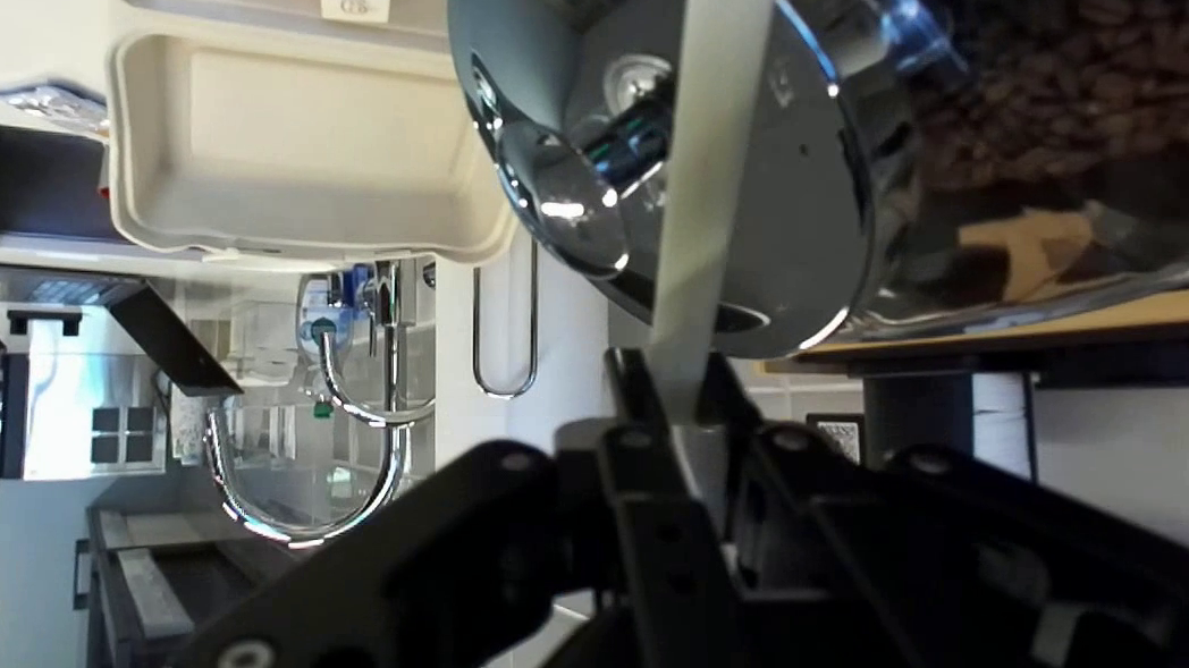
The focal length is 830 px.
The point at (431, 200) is 77 millimeters above the counter.
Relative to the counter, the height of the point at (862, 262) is 193 millimeters.
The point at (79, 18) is 0 millimeters above the counter.
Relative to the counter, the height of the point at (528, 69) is 137 millimeters.
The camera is 222 millimeters above the counter.
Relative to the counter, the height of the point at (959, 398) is 217 millimeters.
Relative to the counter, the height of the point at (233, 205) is 90 millimeters.
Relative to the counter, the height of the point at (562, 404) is 214 millimeters.
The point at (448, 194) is 73 millimeters above the counter.
